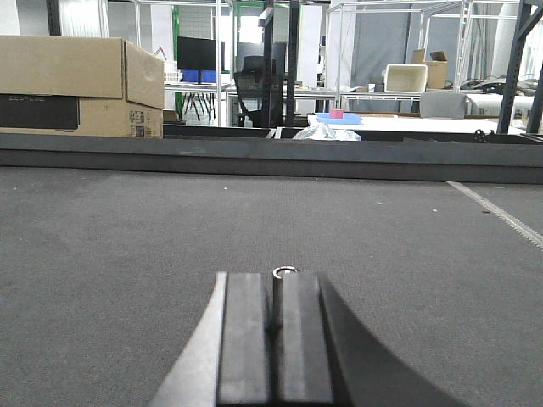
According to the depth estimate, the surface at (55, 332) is 36.9 centimetres from the camera.
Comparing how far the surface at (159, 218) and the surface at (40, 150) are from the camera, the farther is the surface at (40, 150).
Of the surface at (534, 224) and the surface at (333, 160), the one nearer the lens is the surface at (534, 224).
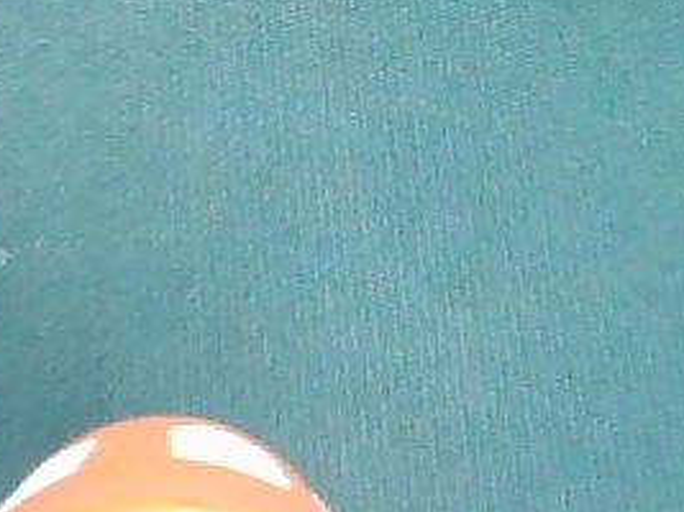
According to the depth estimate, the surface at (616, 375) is 28.8 centimetres from the camera.
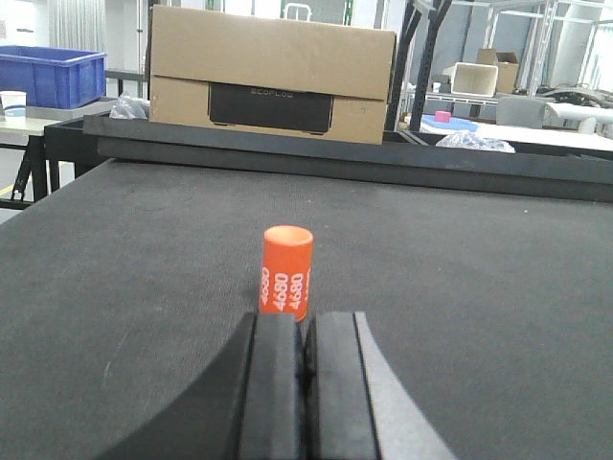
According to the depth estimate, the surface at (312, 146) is 90.5 centimetres from the camera.
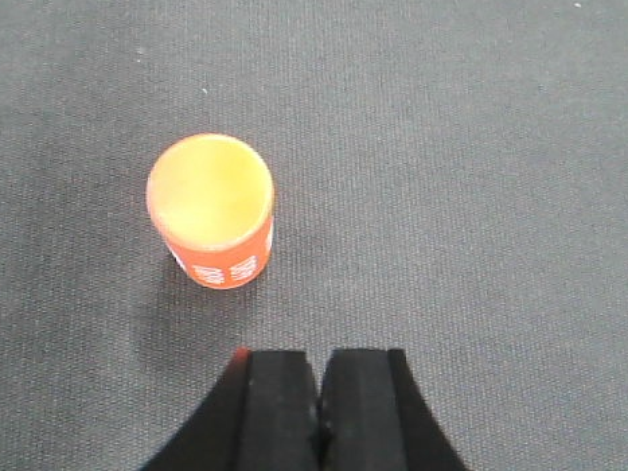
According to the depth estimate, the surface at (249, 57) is 33.7 centimetres from the camera.
